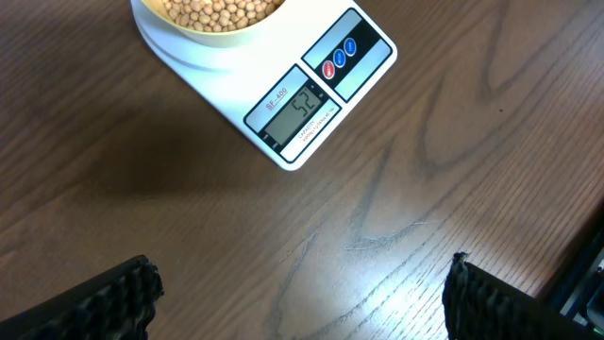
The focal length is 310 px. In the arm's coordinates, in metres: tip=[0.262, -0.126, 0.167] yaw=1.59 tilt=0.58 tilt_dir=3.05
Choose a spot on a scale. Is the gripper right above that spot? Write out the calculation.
Scale: pixel (286, 83)
Where the gripper would land: (288, 233)
Error right in the picture: about -0.004 m
Error up in the picture: about 0.126 m
Picture right, in the arm's axes = (cos(yaw), sin(yaw)) = (cos(1.59), sin(1.59)) = (-0.019, 1.000)
Picture up, in the arm's axes = (-sin(yaw), cos(yaw)) = (-1.000, -0.019)
Move = error right * picture right + error up * picture up = -0.004 * (-0.019, 1.000) + 0.126 * (-1.000, -0.019) = (-0.126, -0.006) m
New position = tip + move = (0.262, -0.126) + (-0.126, -0.006) = (0.136, -0.132) m
Distance to move = sqrt((-0.126)^2 + (-0.006)^2) = 0.126 m
Lined up (within 0.02 m)? 0.126 >= 0.02, so no
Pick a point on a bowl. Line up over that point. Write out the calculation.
Bowl: pixel (236, 38)
Where the gripper would land: (288, 233)
Error right in the picture: about -0.041 m
Error up in the picture: about 0.143 m
Picture right, in the arm's axes = (cos(yaw), sin(yaw)) = (cos(1.59), sin(1.59)) = (-0.019, 1.000)
Picture up, in the arm's axes = (-sin(yaw), cos(yaw)) = (-1.000, -0.019)
Move = error right * picture right + error up * picture up = -0.041 * (-0.019, 1.000) + 0.143 * (-1.000, -0.019) = (-0.142, -0.044) m
New position = tip + move = (0.262, -0.126) + (-0.142, -0.044) = (0.120, -0.170) m
Distance to move = sqrt((-0.142)^2 + (-0.044)^2) = 0.149 m
Lined up to begin with (within 0.02 m)? 0.149 >= 0.02, so no
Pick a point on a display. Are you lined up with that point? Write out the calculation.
Display: pixel (296, 112)
Where the gripper would land: (288, 233)
Error right in the picture: about 0.005 m
Error up in the picture: about 0.102 m
Picture right, in the arm's axes = (cos(yaw), sin(yaw)) = (cos(1.59), sin(1.59)) = (-0.019, 1.000)
Picture up, in the arm's axes = (-sin(yaw), cos(yaw)) = (-1.000, -0.019)
Move = error right * picture right + error up * picture up = 0.005 * (-0.019, 1.000) + 0.102 * (-1.000, -0.019) = (-0.102, 0.003) m
New position = tip + move = (0.262, -0.126) + (-0.102, 0.003) = (0.160, -0.123) m
Distance to move = sqrt((-0.102)^2 + 0.003^2) = 0.102 m
Lined up (within 0.02 m)? 0.102 >= 0.02, so no
